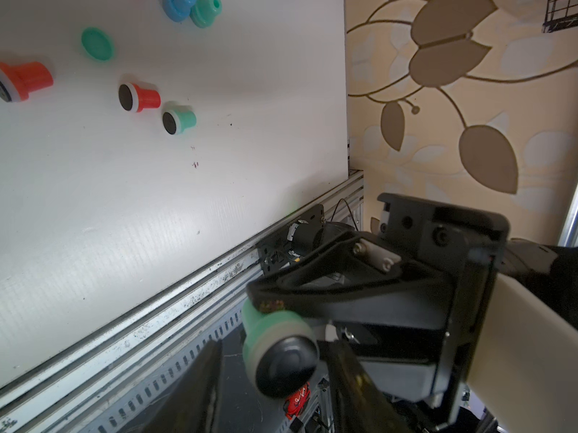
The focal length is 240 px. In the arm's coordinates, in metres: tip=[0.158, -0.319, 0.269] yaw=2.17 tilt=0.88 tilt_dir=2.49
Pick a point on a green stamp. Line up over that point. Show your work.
Green stamp: pixel (278, 348)
Spot straight below the gripper: (277, 352)
Error right in the image ≈ -0.004 m
Error up in the image ≈ 0.006 m
Image right, in the arm's axes = (cos(yaw), sin(yaw)) = (cos(2.17), sin(2.17)) = (-0.564, 0.826)
Image up, in the arm's axes = (-sin(yaw), cos(yaw)) = (-0.826, -0.564)
Move = error right × image right + error up × image up = -0.004 × (-0.564, 0.826) + 0.006 × (-0.826, -0.564) = (-0.003, -0.007) m
New position = tip + move = (0.158, -0.319) + (-0.003, -0.007) = (0.155, -0.326) m
Distance to move = √((-0.003)² + (-0.007)²) = 0.008 m
Already lined up (within 0.02 m)? 0.008 < 0.02, so yes
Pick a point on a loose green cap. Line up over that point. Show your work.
Loose green cap: pixel (97, 43)
Spot straight below the gripper: (277, 352)
Error right in the image ≈ 0.020 m (as if seen from straight overhead; perspective puts the point's pixel left of the landing spot)
Error up in the image ≈ 0.170 m
Image right, in the arm's axes = (cos(yaw), sin(yaw)) = (cos(2.17), sin(2.17)) = (-0.564, 0.826)
Image up, in the arm's axes = (-sin(yaw), cos(yaw)) = (-0.826, -0.564)
Move = error right × image right + error up × image up = 0.020 × (-0.564, 0.826) + 0.170 × (-0.826, -0.564) = (-0.152, -0.079) m
New position = tip + move = (0.158, -0.319) + (-0.152, -0.079) = (0.006, -0.398) m
Distance to move = √((-0.152)² + (-0.079)²) = 0.171 m
Already lined up (within 0.02 m)? 0.171 ≥ 0.02, so no
